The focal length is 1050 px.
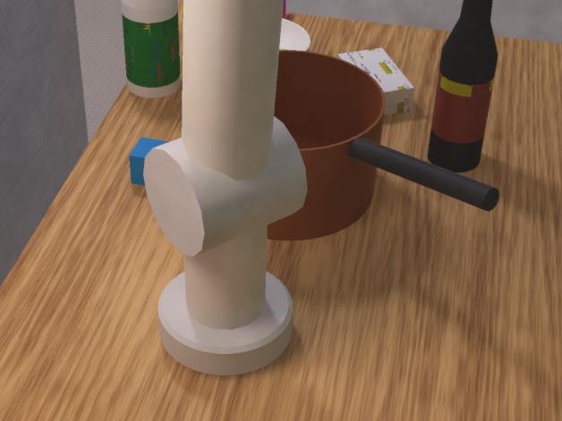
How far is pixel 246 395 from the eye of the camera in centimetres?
91.8

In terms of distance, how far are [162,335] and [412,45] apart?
2.136ft

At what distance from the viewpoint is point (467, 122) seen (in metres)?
1.152

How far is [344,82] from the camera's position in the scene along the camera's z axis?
1169mm

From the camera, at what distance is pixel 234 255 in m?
0.881

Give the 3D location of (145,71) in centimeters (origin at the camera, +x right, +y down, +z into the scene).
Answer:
(-16.6, -17.0, 128.1)

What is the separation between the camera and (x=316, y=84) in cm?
119.0

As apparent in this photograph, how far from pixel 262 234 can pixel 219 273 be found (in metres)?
0.050

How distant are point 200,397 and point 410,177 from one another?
280mm

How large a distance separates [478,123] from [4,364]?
565 millimetres

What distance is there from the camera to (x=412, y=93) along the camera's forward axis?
50.30 inches

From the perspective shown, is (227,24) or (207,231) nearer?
(227,24)

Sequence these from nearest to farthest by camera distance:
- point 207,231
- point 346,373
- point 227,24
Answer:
point 227,24 < point 207,231 < point 346,373

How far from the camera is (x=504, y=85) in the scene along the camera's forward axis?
135.0 centimetres

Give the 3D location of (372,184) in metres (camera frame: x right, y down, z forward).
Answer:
(0.098, -0.028, 1.123)

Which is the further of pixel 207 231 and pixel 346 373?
pixel 346 373

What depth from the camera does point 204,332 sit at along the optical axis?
92.9 centimetres
